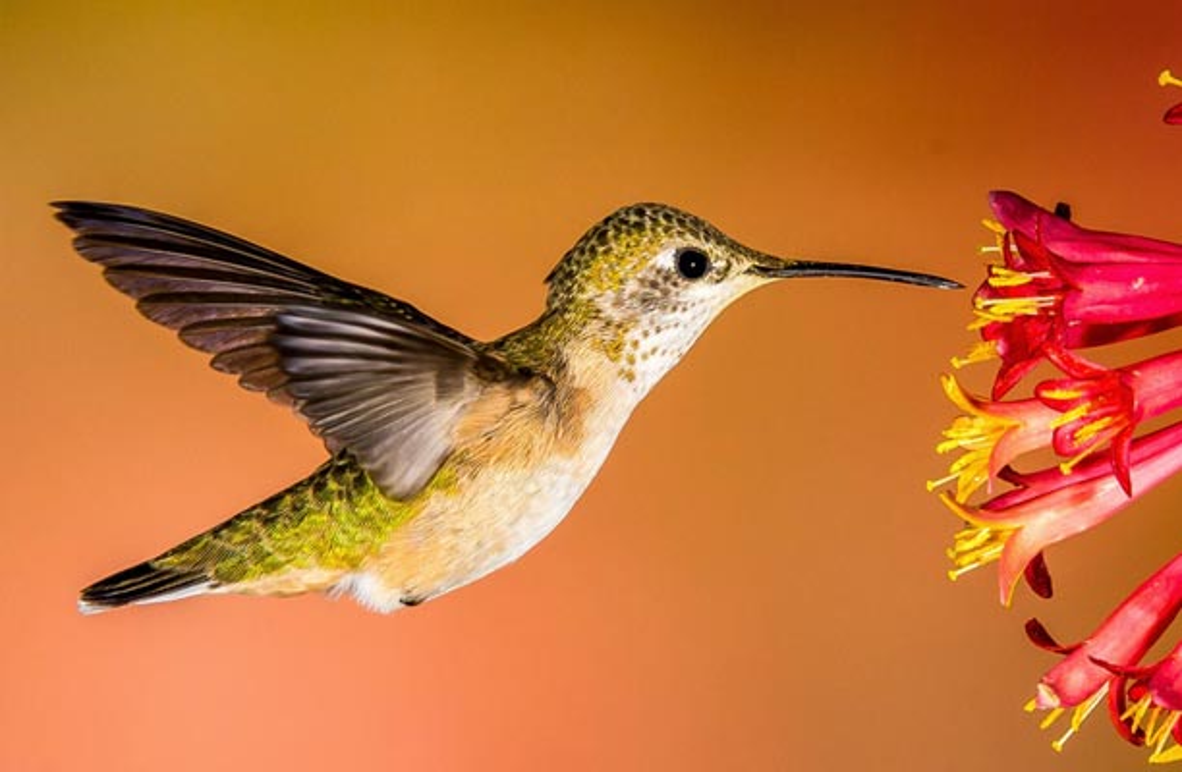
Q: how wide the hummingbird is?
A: Maybe 0.025 metres.
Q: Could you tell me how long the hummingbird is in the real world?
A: That's around 0.080 metres.
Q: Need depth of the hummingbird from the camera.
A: Its depth is about 0.188 metres.
